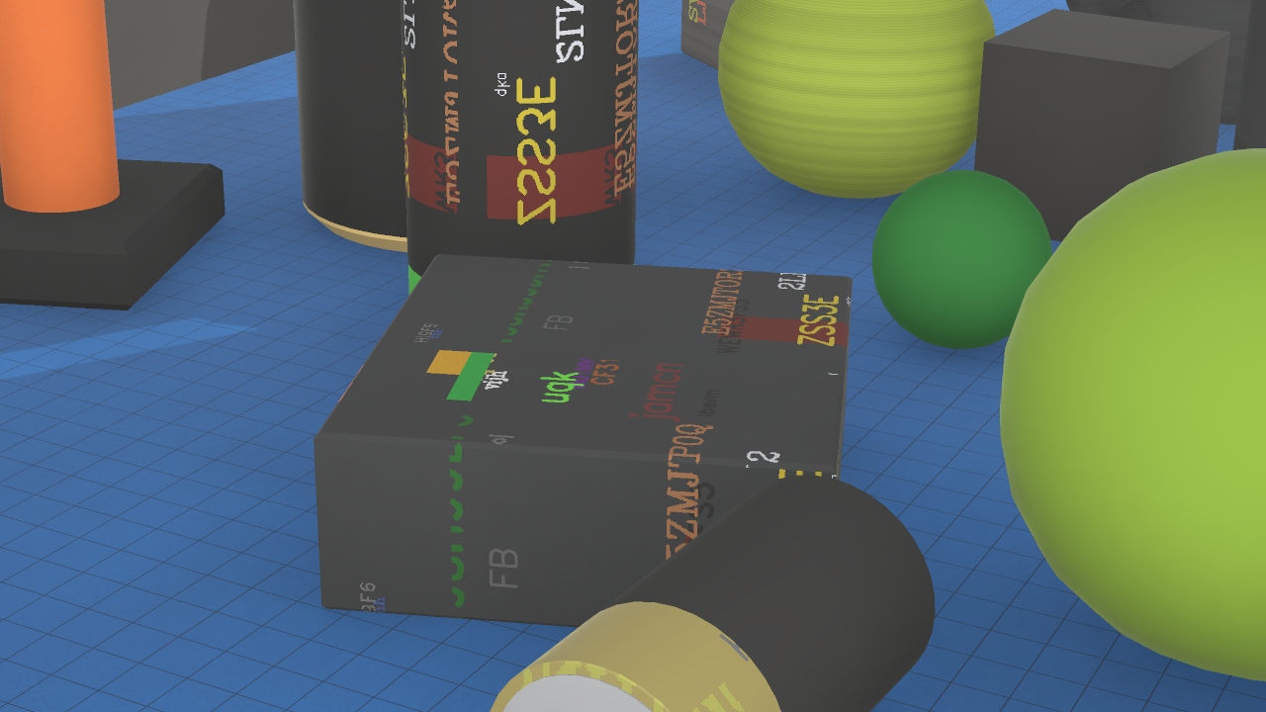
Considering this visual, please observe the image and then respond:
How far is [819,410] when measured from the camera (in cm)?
31.4

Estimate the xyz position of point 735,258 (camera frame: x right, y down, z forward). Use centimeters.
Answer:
(2.3, -2.2, 47.1)

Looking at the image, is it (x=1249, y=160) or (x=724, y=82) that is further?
(x=724, y=82)

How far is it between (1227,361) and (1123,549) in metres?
0.030

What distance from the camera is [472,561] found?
308 millimetres

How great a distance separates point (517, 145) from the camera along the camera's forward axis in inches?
15.39

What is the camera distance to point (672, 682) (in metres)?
0.236

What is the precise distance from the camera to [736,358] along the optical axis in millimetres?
334

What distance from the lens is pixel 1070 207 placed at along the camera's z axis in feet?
1.578

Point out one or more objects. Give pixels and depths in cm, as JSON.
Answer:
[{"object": "block", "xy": [1095, 107], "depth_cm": 47.0}, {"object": "box", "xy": [568, 430], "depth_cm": 30.6}]

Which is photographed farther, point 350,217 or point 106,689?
point 350,217

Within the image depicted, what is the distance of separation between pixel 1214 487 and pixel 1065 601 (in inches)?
2.42

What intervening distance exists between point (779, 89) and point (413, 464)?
0.209 meters

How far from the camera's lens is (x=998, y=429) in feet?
1.254

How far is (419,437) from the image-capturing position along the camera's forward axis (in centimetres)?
30.3

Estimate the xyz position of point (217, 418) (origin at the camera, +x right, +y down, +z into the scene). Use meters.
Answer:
(-0.077, 0.012, 0.382)

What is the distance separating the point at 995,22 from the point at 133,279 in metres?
0.371
